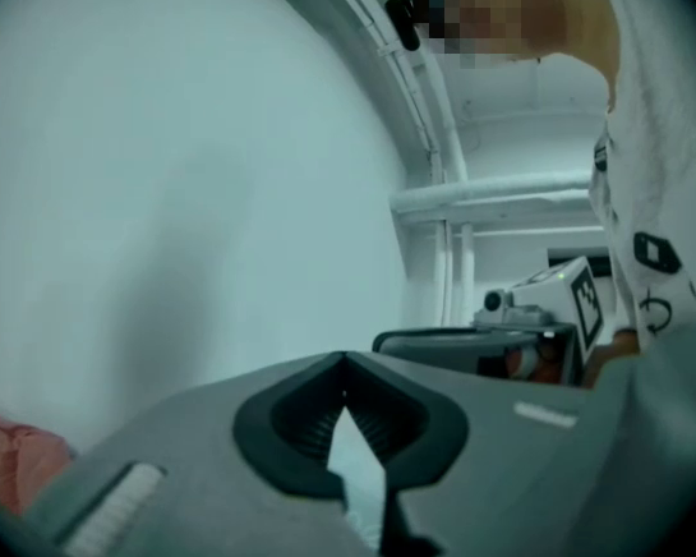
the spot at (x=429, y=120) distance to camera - 1.25 m
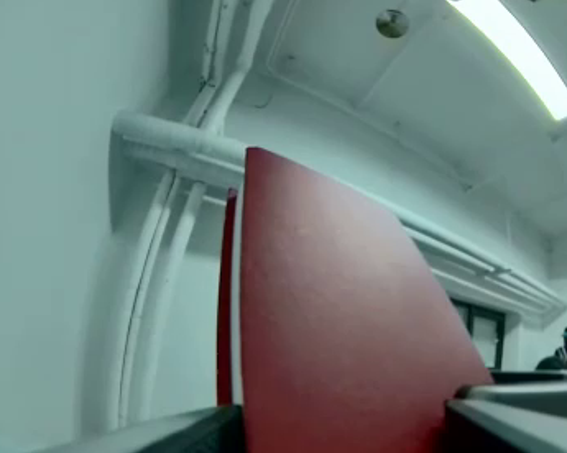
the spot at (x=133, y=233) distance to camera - 1.70 m
